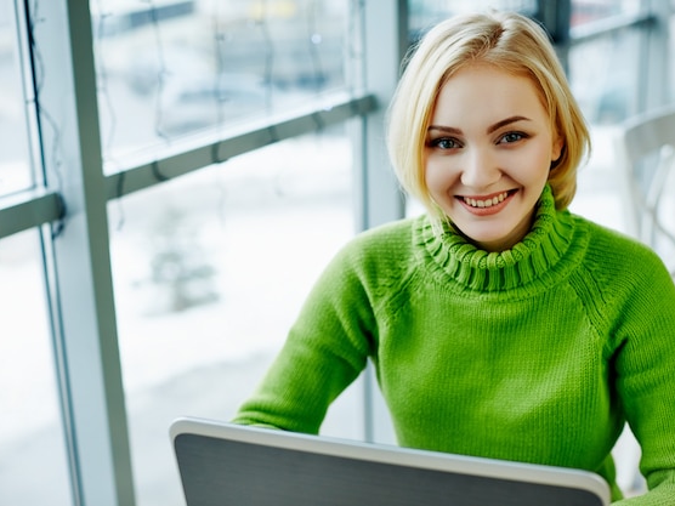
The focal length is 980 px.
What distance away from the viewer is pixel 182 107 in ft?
5.98

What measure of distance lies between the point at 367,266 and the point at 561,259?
26 centimetres

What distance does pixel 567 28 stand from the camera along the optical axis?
3.18m

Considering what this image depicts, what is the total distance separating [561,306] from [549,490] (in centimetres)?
50

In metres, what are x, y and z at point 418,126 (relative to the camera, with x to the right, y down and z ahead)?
(0.10, -0.15, 1.17)

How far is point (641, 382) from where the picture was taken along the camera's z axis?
1.17 metres

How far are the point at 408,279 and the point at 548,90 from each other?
0.31 meters

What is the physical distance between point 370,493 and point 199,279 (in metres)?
1.26

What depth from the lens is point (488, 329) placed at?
1245 mm

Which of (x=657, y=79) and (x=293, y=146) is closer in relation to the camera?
(x=293, y=146)

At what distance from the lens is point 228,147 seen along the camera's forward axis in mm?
1814

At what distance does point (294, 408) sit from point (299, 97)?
1.06 metres

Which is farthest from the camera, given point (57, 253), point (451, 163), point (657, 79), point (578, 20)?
point (657, 79)

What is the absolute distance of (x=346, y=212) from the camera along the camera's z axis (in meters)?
2.46

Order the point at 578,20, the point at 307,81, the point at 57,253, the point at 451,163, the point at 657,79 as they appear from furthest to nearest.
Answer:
the point at 657,79
the point at 578,20
the point at 307,81
the point at 57,253
the point at 451,163

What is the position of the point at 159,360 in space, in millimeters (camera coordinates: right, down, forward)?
(-351, 213, 1942)

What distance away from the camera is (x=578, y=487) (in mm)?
744

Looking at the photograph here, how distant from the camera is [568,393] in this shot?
1204 millimetres

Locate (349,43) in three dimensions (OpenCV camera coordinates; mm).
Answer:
(28, -507, 2365)

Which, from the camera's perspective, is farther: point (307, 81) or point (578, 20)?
point (578, 20)

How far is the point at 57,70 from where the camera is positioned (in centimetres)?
135

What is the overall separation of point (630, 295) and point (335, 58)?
4.27 ft
